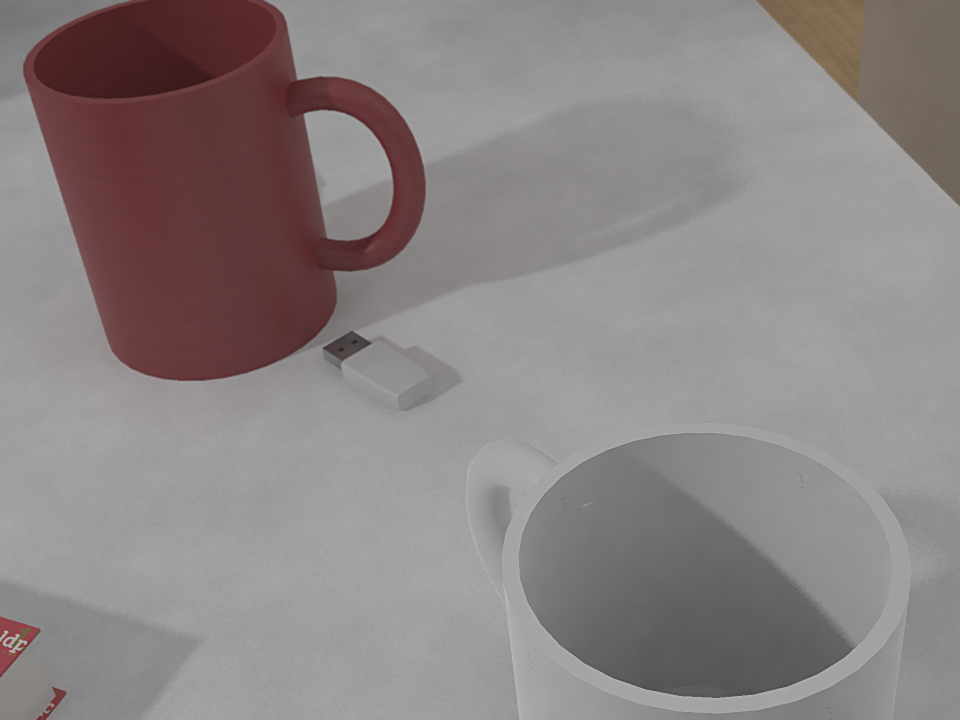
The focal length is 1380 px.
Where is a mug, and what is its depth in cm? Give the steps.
Location: (205, 181)
Endpoints: (70, 223), (403, 118)
Apparent size = √((403 − 70)² + (223 − 118)²) = 349 px
True size ≈ 10.4 cm
Depth = focal length × true size / apparent size = 1380 × 10.4 / 349 = 41.1 cm
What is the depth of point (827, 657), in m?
0.280
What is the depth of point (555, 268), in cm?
45.8
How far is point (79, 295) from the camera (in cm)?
47.2
